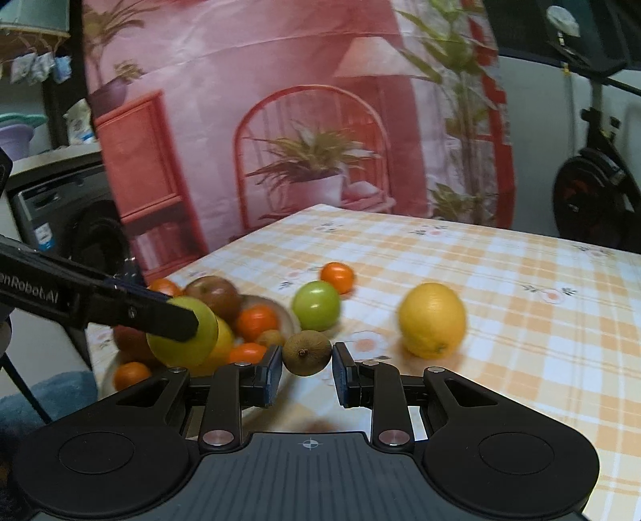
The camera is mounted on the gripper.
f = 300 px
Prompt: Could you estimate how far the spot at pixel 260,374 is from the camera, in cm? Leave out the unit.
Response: 10.3

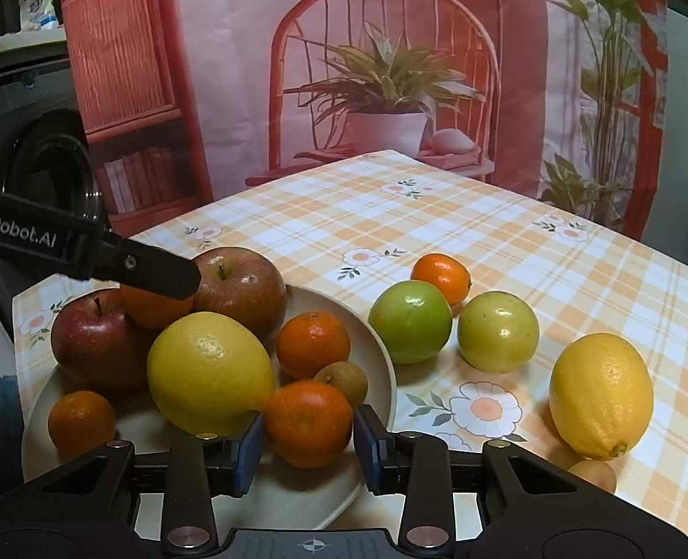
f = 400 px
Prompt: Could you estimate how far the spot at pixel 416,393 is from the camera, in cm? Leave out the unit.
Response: 20.8

